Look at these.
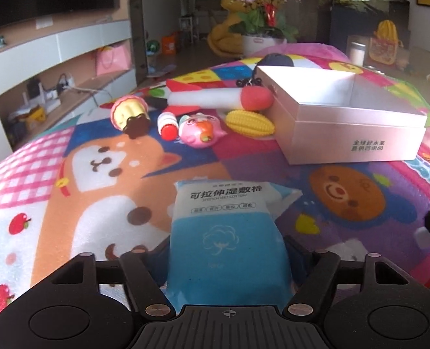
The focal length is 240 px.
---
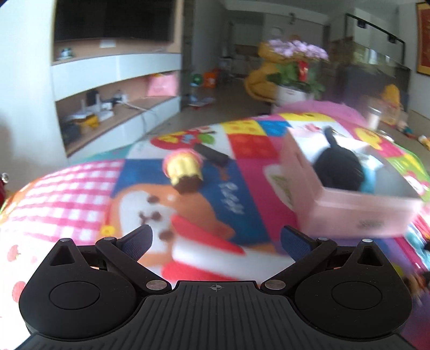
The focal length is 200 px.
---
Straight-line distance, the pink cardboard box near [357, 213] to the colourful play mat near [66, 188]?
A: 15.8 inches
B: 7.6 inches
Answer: A: 15.8 inches
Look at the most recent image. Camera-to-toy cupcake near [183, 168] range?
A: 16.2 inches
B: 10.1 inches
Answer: B: 10.1 inches
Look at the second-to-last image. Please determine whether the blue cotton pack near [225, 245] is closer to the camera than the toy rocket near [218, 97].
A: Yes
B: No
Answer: A: Yes
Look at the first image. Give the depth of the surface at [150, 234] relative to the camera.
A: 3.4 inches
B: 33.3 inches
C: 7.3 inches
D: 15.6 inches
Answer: C: 7.3 inches
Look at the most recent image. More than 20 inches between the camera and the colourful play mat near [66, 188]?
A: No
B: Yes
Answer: A: No
